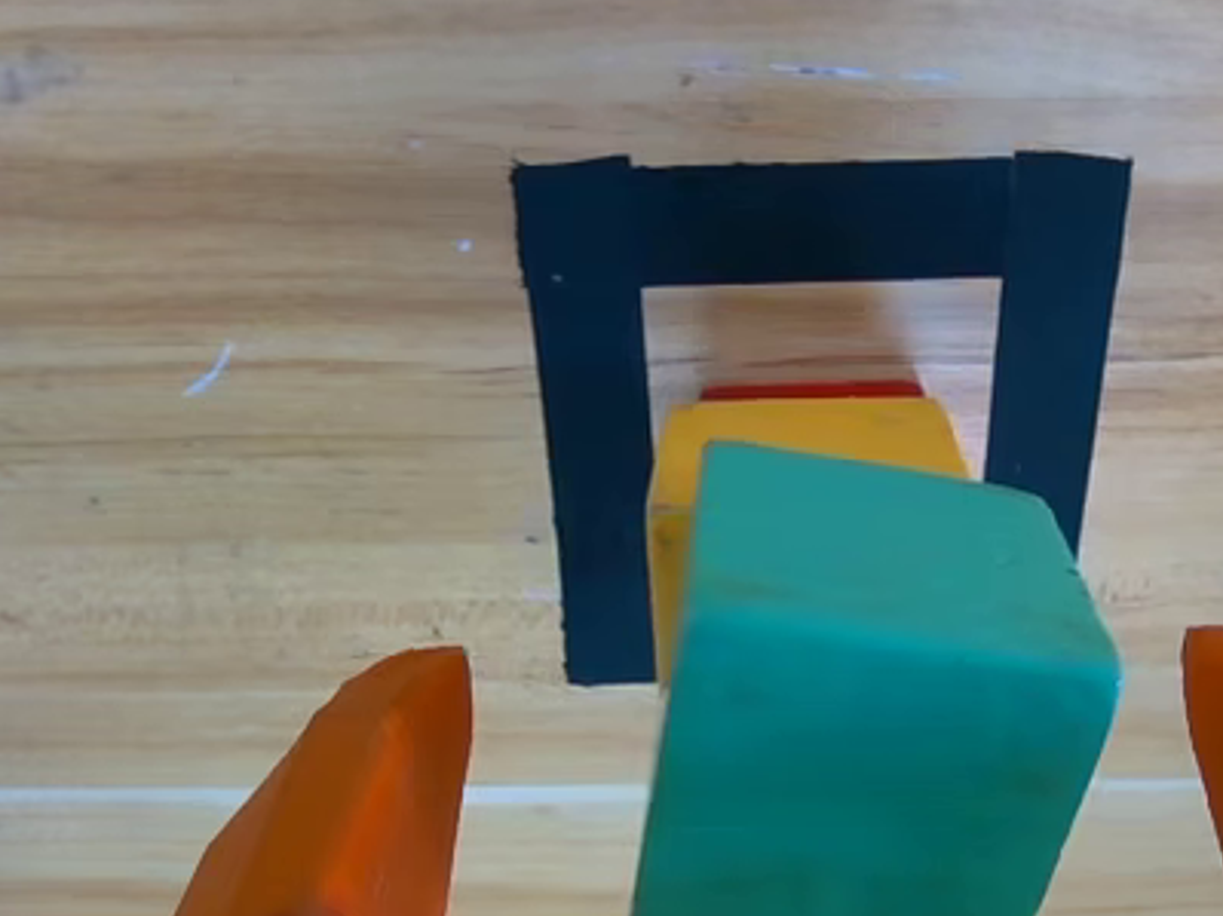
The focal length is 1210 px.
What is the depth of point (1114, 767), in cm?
26.3
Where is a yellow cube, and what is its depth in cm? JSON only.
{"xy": [875, 430], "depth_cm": 19.6}
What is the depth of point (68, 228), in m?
0.204
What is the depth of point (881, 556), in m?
0.124
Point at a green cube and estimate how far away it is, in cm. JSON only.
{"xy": [896, 666], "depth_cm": 11.1}
